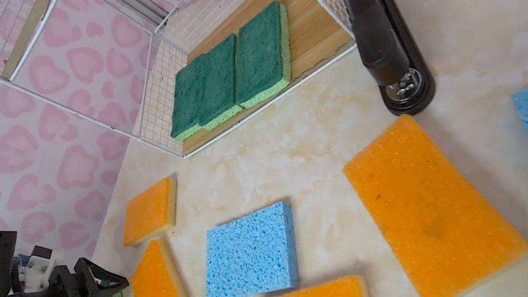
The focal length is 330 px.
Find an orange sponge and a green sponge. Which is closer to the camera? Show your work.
Orange sponge: at (452, 239), depth ≈ 21.5 cm
Green sponge: at (264, 62), depth ≈ 39.2 cm
Compare the depths: 21.5 < 39.2
Answer: orange sponge
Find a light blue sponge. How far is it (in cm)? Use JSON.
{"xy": [251, 247], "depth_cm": 34.3}
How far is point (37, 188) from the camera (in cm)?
66.2
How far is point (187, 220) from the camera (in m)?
0.461
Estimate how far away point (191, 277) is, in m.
0.417
